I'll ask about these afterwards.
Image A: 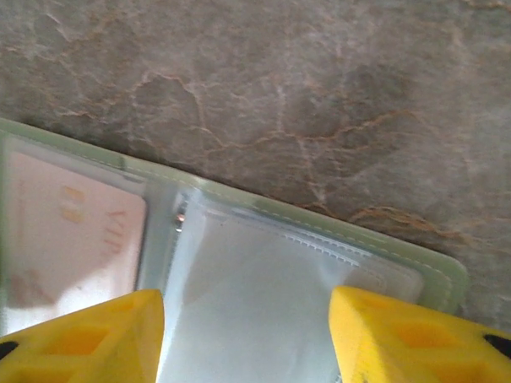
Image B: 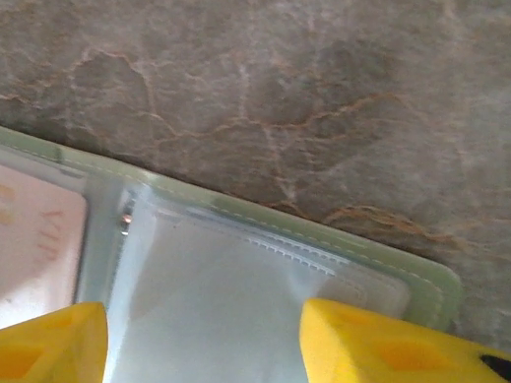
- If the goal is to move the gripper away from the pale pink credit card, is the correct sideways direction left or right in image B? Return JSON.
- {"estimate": "right"}
